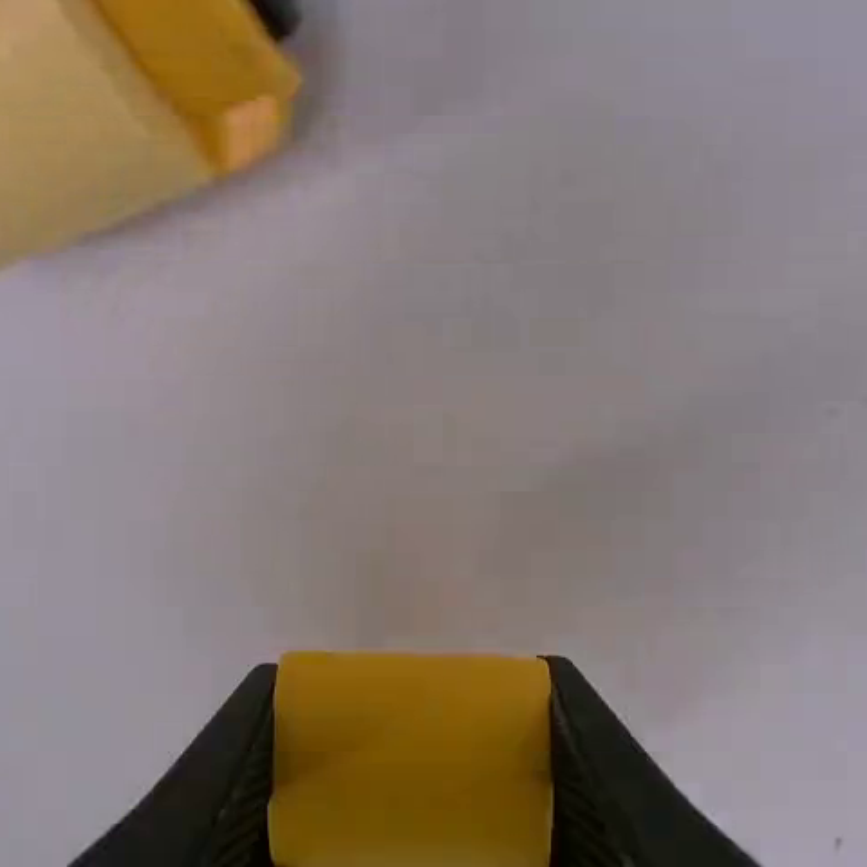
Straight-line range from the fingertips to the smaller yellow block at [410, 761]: 1.7cm.
